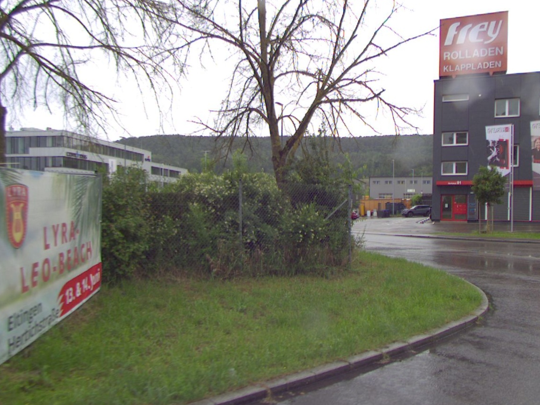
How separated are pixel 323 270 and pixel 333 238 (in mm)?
860

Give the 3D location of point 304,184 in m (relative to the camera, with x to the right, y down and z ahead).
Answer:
(0.96, -0.47, 13.15)

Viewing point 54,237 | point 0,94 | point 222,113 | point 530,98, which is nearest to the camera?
point 54,237

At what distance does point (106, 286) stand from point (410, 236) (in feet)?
71.7

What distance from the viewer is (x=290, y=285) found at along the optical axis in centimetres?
889

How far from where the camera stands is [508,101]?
3931 centimetres

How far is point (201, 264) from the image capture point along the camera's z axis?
9.38 m

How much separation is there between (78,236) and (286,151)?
7173 mm

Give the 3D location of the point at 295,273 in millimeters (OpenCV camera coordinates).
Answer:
(556, 1477, 10174)

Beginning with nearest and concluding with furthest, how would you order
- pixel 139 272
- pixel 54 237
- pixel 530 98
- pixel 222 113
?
pixel 54 237 < pixel 139 272 < pixel 222 113 < pixel 530 98

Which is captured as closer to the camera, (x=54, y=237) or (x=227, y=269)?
(x=54, y=237)

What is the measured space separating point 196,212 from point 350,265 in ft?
13.0

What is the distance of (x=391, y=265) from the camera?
493 inches

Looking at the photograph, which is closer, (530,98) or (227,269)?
(227,269)

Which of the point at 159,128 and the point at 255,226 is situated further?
the point at 255,226

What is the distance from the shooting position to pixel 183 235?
9559 mm

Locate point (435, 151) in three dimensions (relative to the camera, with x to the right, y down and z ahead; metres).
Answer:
(14.54, -4.28, 41.29)

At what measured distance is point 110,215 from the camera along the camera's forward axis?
27.2 ft

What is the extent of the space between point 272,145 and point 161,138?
14.3 feet

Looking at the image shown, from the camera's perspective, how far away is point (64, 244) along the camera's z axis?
5.81m

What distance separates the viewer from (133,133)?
11439 millimetres

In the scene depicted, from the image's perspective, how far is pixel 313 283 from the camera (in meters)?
9.06

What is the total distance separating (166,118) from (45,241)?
4.37m
